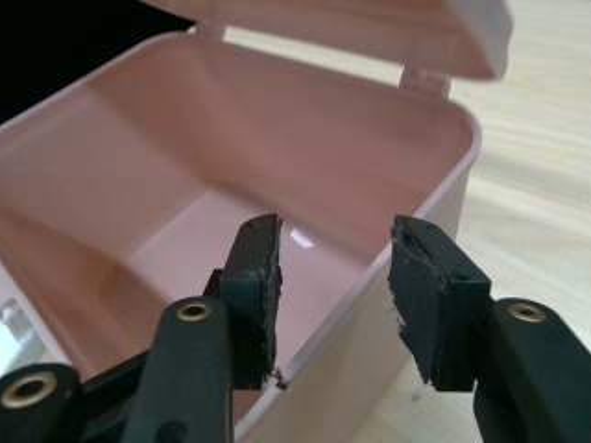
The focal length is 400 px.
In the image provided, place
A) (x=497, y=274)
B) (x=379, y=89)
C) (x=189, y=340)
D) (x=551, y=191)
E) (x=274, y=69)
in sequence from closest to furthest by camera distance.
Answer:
1. (x=189, y=340)
2. (x=379, y=89)
3. (x=274, y=69)
4. (x=497, y=274)
5. (x=551, y=191)

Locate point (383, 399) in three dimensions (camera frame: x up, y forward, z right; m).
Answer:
(-0.094, 0.210, 0.046)

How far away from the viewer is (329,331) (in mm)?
92

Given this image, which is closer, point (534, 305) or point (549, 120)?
point (534, 305)

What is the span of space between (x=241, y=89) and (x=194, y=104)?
0.156ft

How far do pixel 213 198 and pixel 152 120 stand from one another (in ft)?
0.271

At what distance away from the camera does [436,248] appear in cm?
8.2

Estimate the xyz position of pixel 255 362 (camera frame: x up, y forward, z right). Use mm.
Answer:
(-27, 76, -8)

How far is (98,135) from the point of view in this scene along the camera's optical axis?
25.1 centimetres

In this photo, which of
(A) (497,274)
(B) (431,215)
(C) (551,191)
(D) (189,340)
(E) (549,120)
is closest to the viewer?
(D) (189,340)

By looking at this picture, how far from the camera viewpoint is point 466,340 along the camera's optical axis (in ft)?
0.238

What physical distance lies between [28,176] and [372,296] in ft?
0.708

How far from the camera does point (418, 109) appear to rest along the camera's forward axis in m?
0.175

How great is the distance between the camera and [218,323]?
0.216 feet

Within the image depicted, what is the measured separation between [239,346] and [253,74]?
0.193 m

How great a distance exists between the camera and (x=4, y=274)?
14.5 centimetres

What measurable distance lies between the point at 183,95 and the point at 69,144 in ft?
0.265

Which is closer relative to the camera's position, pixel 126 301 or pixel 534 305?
pixel 534 305

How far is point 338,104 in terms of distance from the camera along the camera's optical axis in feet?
0.674

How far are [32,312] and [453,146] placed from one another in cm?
16.3

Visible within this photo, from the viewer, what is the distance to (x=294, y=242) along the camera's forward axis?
0.945ft

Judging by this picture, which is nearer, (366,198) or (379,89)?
(379,89)

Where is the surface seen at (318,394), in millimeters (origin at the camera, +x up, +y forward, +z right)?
(-46, 107, 6)
